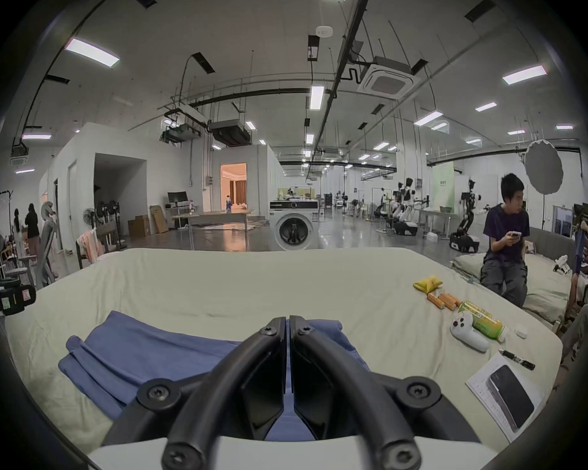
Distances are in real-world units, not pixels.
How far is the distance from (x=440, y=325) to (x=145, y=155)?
21.299ft

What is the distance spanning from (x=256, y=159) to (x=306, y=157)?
2.570 m

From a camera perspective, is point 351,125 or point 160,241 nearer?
point 160,241

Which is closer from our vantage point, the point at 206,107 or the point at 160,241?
the point at 160,241

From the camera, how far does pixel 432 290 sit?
1.666ft

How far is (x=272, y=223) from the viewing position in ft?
7.076

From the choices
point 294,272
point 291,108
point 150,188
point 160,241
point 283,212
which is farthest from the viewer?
point 291,108

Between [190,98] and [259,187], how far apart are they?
451.3 centimetres

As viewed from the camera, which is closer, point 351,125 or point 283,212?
point 283,212

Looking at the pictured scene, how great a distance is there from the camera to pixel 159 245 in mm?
3260

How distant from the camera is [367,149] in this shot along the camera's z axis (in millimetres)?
7623

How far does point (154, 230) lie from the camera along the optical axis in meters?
4.527

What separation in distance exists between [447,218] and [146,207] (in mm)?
8790

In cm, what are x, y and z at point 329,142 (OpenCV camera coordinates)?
(176.1, -450.8, 806.4)

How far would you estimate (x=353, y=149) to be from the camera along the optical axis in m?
7.798

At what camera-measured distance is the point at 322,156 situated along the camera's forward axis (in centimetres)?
779.4

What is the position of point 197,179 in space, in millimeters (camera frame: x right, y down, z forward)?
(-3600, -2094, 5982)

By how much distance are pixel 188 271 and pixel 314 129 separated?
928.2 centimetres

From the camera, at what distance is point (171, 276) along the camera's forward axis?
0.622m

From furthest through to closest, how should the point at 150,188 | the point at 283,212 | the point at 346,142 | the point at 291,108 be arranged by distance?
the point at 346,142 > the point at 291,108 > the point at 150,188 > the point at 283,212

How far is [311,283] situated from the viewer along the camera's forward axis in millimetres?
627

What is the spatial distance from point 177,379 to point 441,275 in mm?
961

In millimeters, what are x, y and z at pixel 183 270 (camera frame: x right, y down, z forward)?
(-487, 156, 694)
